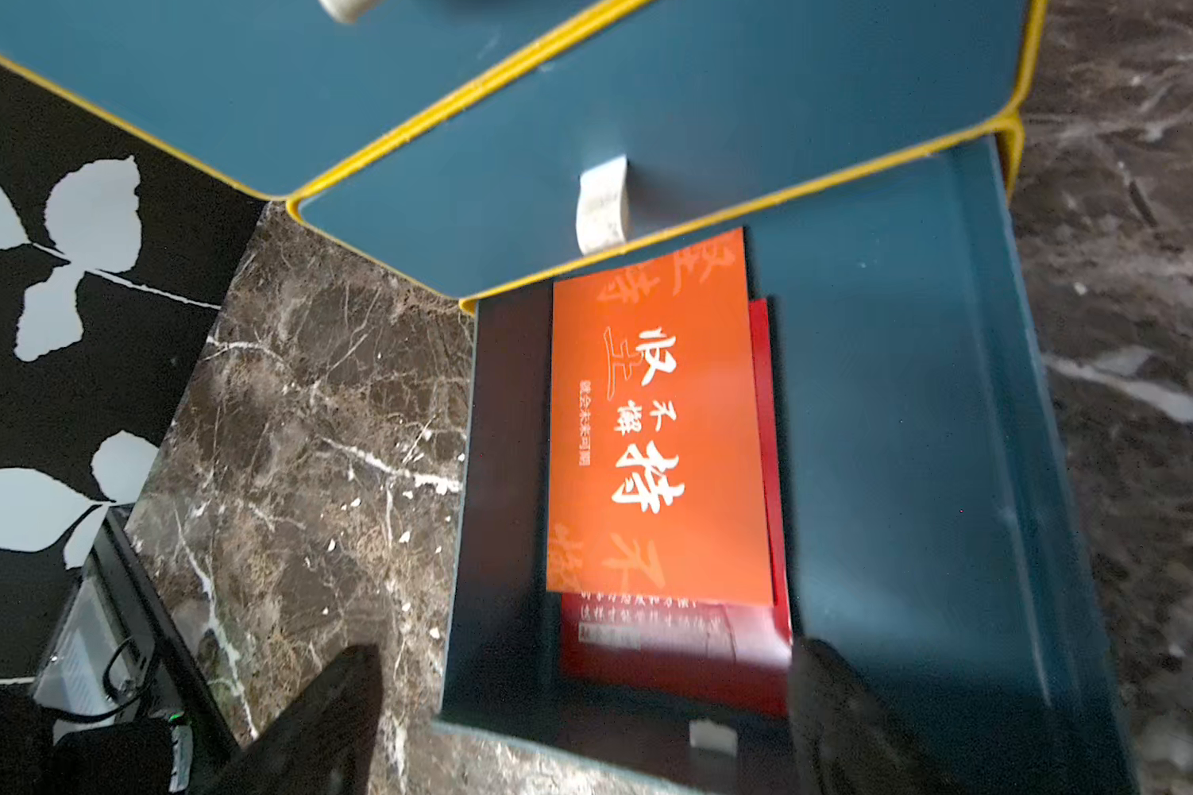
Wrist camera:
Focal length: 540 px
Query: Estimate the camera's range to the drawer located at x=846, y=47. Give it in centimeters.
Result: About 11.2 cm
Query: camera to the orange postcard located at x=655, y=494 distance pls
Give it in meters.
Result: About 0.227 m
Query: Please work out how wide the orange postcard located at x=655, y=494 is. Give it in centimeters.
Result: About 9.6 cm
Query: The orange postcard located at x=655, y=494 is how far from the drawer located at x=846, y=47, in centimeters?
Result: About 16.4 cm
